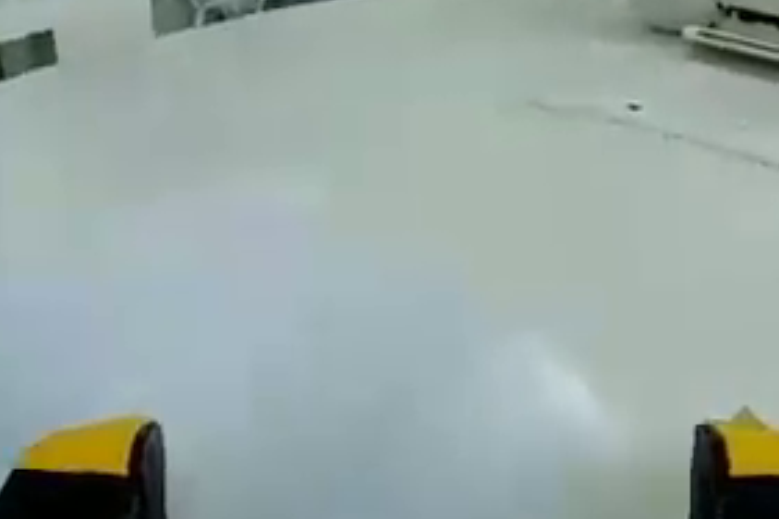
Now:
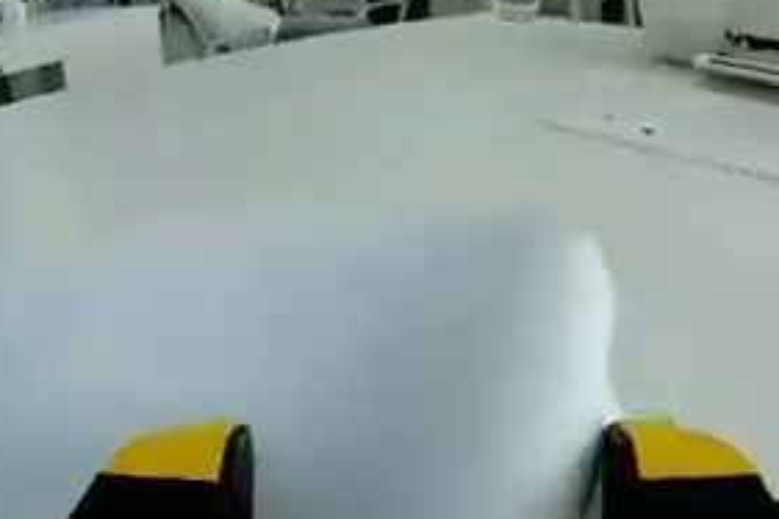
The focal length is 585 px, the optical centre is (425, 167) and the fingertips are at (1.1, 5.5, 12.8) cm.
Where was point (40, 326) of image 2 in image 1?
[24, 326]
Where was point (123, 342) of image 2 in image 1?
[101, 343]
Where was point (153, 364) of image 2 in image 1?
[129, 365]
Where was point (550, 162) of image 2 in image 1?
[528, 143]
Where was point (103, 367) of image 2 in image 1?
[83, 368]
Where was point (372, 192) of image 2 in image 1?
[346, 180]
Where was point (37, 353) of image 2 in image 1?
[22, 354]
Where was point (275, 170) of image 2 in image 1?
[252, 157]
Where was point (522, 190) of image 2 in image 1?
[502, 173]
